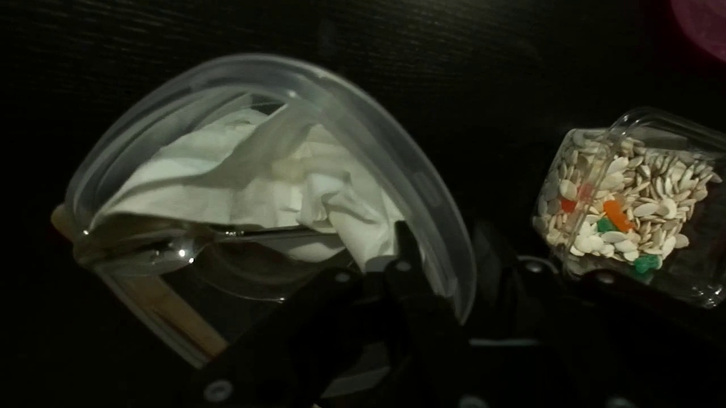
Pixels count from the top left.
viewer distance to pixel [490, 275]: 14.8 centimeters.
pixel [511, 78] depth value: 31.6 centimeters.
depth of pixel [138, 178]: 16.4 centimeters.
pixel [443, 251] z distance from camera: 16.3 centimeters.
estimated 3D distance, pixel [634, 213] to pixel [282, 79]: 34.0 centimeters.
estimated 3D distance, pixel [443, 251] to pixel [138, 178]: 12.3 centimeters.
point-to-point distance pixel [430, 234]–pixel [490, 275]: 2.6 centimeters.
